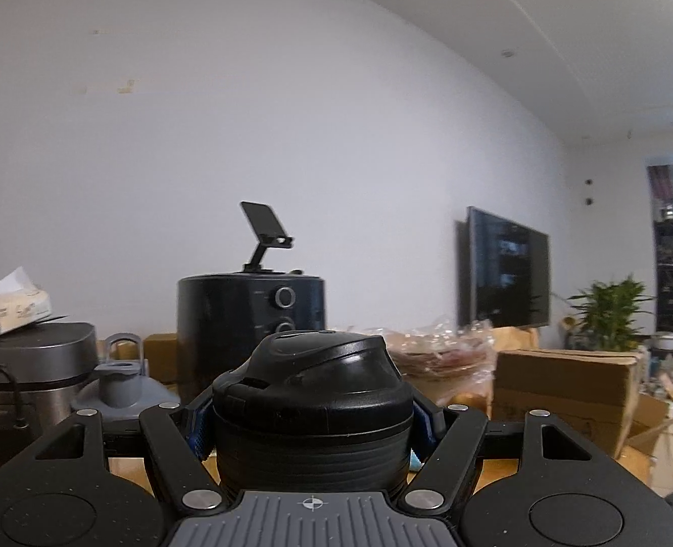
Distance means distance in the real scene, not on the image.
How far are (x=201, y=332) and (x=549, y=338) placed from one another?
8.050 feet

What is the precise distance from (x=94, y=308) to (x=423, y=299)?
3.861 feet

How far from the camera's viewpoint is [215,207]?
3.268 feet

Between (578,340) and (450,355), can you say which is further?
(578,340)

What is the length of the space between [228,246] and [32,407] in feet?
2.469

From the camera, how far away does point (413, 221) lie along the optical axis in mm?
1463

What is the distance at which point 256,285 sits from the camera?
584 millimetres

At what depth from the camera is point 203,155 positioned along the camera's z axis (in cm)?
97.6

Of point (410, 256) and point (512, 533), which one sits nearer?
point (512, 533)

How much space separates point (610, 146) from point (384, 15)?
249.9 cm

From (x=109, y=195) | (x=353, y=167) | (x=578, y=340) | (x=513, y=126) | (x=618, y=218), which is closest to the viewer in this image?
(x=109, y=195)

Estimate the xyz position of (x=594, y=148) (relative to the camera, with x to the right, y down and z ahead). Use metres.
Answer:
(2.364, -1.179, 2.703)

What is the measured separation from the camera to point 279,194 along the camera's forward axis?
111.8 cm

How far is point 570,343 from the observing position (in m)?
2.418

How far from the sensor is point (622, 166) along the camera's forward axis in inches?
99.25

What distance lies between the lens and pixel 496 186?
1901mm

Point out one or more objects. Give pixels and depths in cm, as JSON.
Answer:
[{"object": "black bottle", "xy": [315, 405], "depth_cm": 9.4}]

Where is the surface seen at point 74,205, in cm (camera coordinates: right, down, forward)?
(-64.6, -18.3, 76.3)
